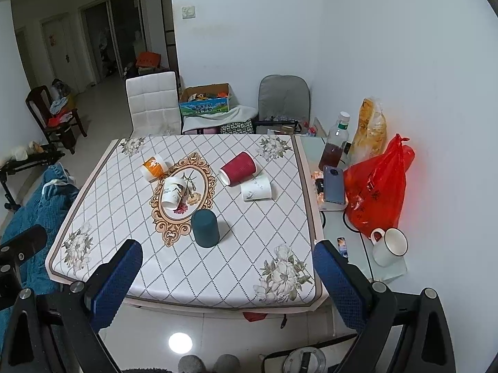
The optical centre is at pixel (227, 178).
Query: Tell me the coordinates of the bottle in the camera's frame of reference, where the axes are x right, y up, z backward, in cm.
Result: (40.9, 14.7, -72.9)
Query: xyz of the phone relative to the camera, in cm, axes x right, y up, z backward.
Result: (37.8, -1.0, -68.3)
Query: Hey, could you tell me where the white mug sits relative to the gripper camera? Give me x, y, z in cm, with the axes defined as x right, y up, z backward.
Result: (50.1, -19.5, -49.2)
